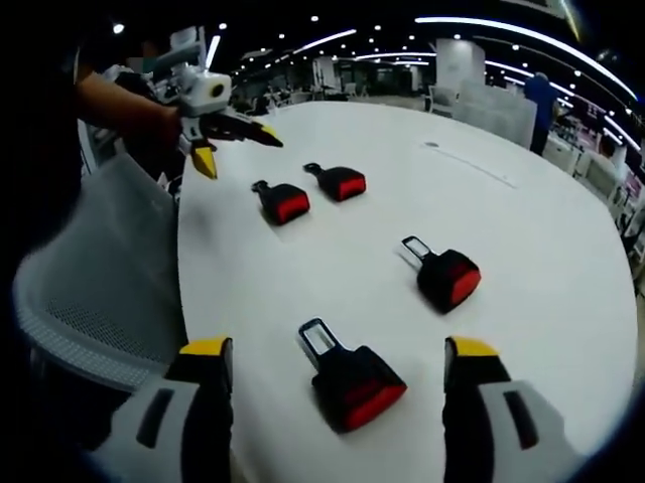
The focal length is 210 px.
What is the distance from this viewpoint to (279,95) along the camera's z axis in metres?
5.051

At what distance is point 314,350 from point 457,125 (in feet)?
3.342

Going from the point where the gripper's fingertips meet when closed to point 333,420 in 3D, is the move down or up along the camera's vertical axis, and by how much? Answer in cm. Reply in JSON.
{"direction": "down", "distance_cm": 5.7}

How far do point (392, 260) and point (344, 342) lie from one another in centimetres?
9.8

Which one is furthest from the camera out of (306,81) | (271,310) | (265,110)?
(306,81)

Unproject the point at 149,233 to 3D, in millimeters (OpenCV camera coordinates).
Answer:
(-284, -20, 247)

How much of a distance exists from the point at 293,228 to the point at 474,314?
221mm

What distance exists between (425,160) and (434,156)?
1.80 inches

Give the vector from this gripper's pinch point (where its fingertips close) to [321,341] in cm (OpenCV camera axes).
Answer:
(-1.0, 1.3, 3.1)

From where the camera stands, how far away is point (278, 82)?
15.952 ft

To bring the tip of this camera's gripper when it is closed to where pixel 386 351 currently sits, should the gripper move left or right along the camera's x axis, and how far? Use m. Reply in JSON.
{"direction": "right", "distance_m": 0.039}

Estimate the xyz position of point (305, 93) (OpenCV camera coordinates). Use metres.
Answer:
(-0.702, -4.569, 5.090)

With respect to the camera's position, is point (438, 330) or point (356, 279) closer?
point (438, 330)

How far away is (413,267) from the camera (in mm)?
200

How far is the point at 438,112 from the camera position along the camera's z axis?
7.411ft

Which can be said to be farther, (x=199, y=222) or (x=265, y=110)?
(x=265, y=110)

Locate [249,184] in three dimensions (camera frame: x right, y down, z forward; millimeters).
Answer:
(-152, -118, 373)

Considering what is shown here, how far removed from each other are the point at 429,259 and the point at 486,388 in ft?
0.454

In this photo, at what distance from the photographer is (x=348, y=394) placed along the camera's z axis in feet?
0.325

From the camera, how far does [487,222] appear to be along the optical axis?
23.6 cm

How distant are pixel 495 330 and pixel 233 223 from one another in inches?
13.37

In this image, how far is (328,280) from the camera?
0.654ft

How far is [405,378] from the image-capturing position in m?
0.126

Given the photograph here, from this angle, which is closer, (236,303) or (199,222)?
(236,303)

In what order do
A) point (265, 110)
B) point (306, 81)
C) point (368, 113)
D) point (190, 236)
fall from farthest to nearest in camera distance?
point (306, 81) > point (265, 110) > point (368, 113) > point (190, 236)

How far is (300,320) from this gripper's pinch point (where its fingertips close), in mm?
54

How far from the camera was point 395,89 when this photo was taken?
4.622 m
